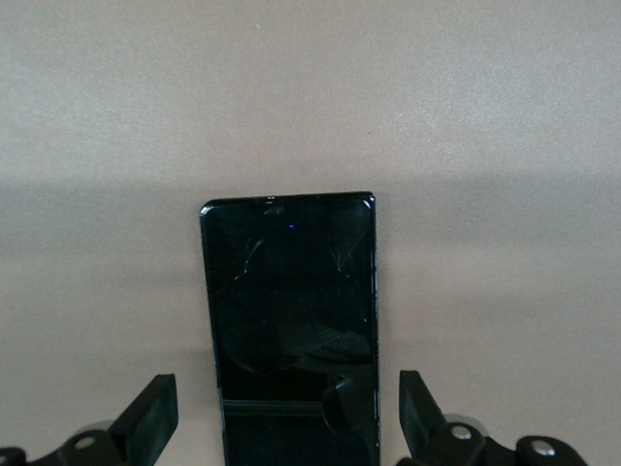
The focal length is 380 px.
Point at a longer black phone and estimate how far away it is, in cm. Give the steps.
Location: (289, 259)
Edge pixels: (211, 333), (376, 328)
Span in pixels = √((376 − 211)² + (333 − 328)²) = 165 px
Real span ≈ 7.0 cm
Distance = focal length × real span ÷ span in pixels = 380 × 7.0 ÷ 165 = 16.1 cm
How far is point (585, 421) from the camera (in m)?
0.183
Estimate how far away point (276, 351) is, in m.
0.160
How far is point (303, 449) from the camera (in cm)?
16.7
